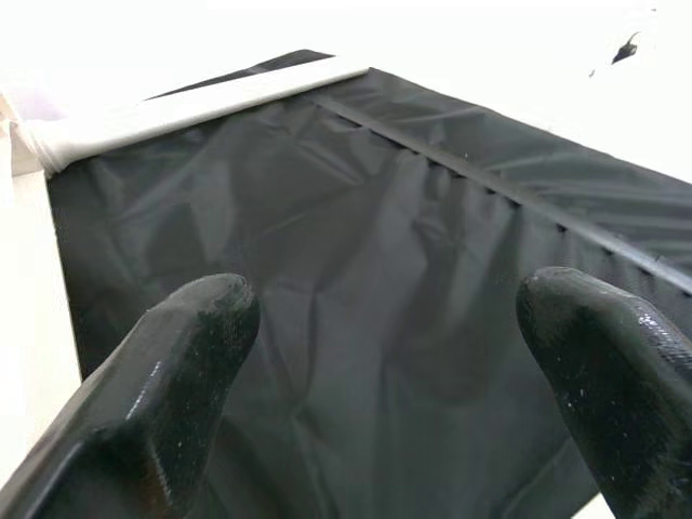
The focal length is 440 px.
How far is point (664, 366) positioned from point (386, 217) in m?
0.280

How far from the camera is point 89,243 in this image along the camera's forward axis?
331mm

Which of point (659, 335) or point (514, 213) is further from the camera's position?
point (514, 213)

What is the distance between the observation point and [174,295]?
81 millimetres

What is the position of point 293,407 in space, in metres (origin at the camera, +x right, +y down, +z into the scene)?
(-0.030, 0.082, 0.240)

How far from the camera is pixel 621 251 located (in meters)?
0.298

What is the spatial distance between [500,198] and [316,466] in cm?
23.5

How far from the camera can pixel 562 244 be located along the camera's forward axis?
305mm

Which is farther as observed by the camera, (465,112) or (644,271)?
(465,112)

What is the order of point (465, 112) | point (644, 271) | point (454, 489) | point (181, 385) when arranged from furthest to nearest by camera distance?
point (465, 112) → point (644, 271) → point (454, 489) → point (181, 385)

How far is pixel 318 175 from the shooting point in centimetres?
38.0

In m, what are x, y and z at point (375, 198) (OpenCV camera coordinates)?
(0.021, -0.048, 0.353)

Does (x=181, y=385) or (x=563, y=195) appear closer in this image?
(x=181, y=385)

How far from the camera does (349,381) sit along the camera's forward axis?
249mm

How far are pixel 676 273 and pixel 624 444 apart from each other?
276mm

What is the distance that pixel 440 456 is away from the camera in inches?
8.68

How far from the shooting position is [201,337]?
0.070 meters

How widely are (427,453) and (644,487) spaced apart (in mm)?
172

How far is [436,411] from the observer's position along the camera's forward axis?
23.6 centimetres

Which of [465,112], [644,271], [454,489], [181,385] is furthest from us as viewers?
[465,112]

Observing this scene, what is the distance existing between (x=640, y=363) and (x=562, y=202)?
30.2cm

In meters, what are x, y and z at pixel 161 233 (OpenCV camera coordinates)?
(-0.145, -0.019, 0.340)

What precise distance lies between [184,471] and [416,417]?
0.187 meters
